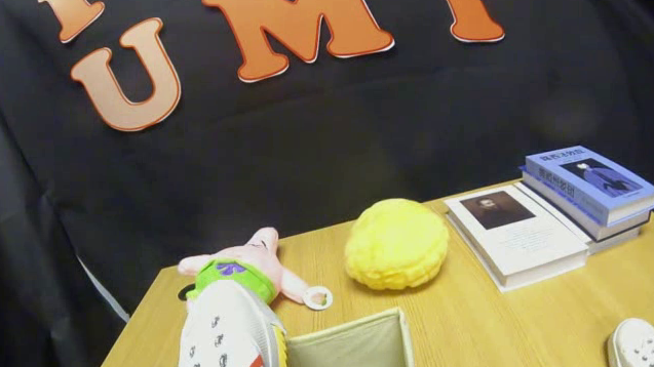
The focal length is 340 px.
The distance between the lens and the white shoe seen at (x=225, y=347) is 144mm.
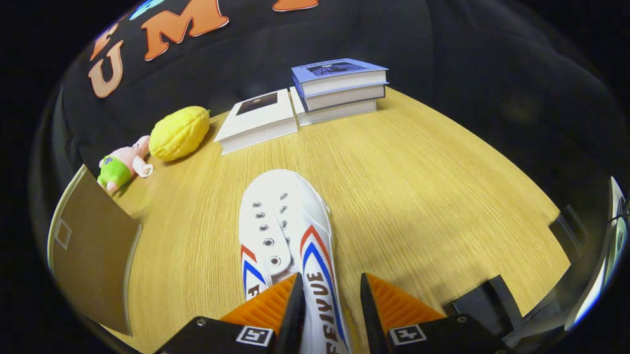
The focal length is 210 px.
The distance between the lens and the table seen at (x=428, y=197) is 196mm.
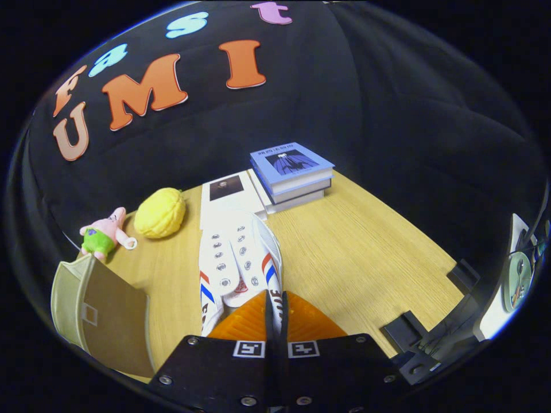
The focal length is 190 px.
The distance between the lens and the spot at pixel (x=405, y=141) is 616mm.
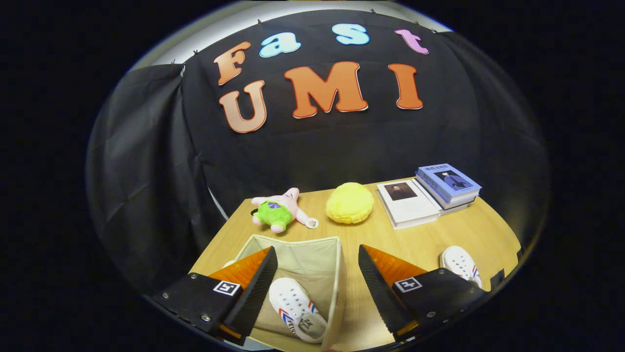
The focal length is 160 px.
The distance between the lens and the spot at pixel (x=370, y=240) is 426mm.
